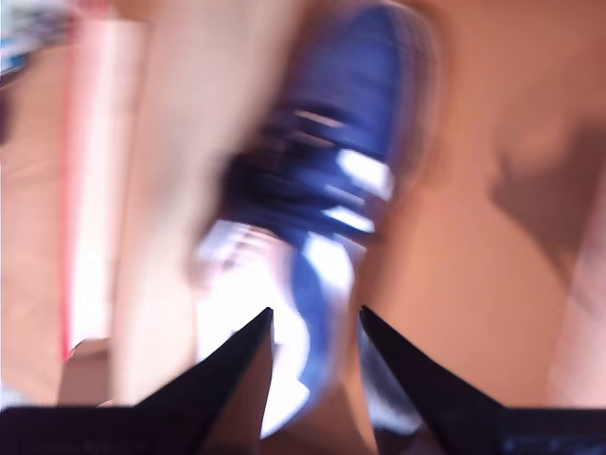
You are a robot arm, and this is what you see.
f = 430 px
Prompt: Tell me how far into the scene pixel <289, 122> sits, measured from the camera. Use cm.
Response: Around 25 cm.

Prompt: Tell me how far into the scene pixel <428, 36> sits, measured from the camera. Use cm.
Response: Around 25 cm.

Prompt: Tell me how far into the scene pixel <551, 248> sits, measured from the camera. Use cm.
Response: Around 23 cm.

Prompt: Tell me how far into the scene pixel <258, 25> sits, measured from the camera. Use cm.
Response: Around 27 cm.

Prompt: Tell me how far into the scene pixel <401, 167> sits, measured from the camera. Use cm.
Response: Around 26 cm.

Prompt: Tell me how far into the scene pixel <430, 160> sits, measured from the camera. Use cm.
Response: Around 26 cm.

